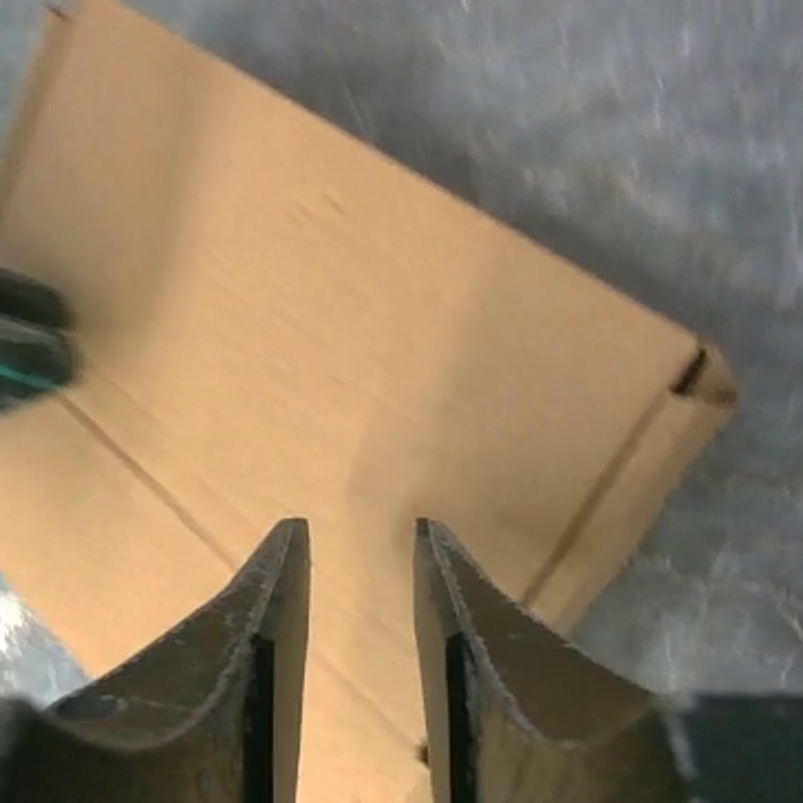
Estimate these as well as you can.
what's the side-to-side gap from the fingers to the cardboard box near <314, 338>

9 mm to the left

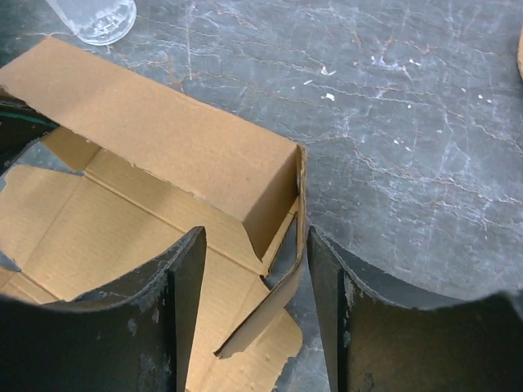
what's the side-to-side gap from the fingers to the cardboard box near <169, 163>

39 mm to the left

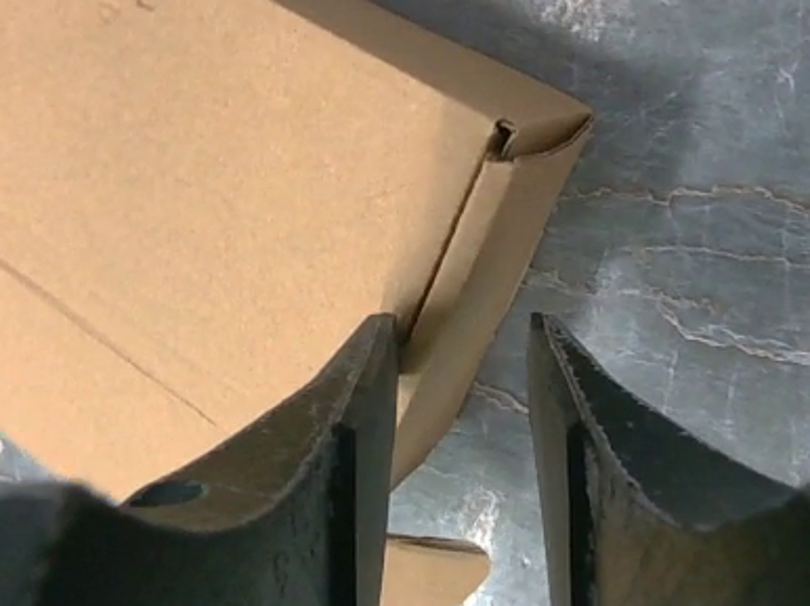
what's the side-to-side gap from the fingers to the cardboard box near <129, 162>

68 mm to the left

